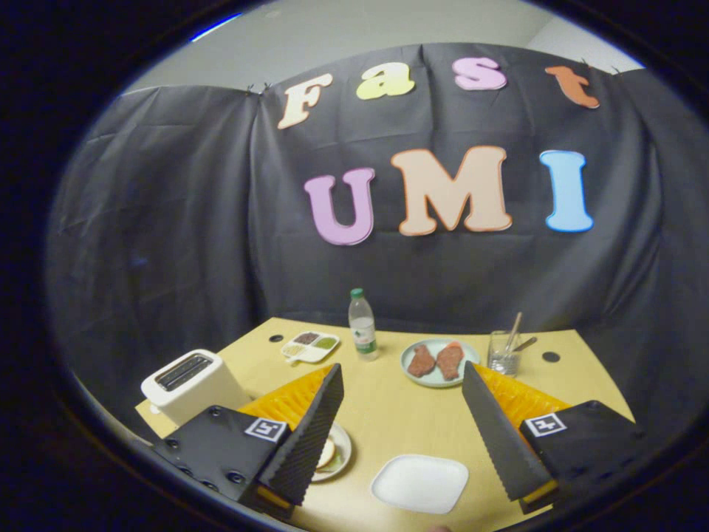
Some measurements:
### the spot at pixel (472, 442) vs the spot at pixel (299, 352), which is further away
spot at pixel (299, 352)

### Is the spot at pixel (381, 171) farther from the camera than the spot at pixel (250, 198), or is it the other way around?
spot at pixel (250, 198)

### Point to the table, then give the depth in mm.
(384, 414), 419 millimetres

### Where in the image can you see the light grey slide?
Not in frame.

